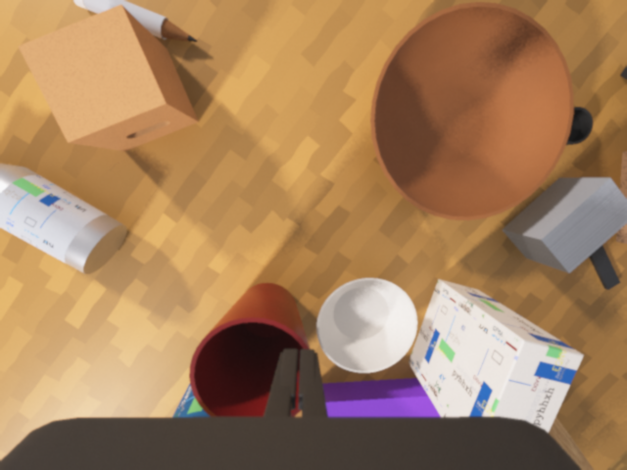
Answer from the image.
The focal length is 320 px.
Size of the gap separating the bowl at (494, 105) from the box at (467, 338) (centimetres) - 6.2cm
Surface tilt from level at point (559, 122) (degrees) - 72°
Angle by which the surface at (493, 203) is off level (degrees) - 65°
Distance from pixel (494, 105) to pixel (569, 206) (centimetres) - 10.4cm
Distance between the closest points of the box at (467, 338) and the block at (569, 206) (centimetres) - 5.4cm
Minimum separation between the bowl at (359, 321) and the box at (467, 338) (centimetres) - 2.1cm
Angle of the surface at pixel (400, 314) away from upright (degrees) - 33°
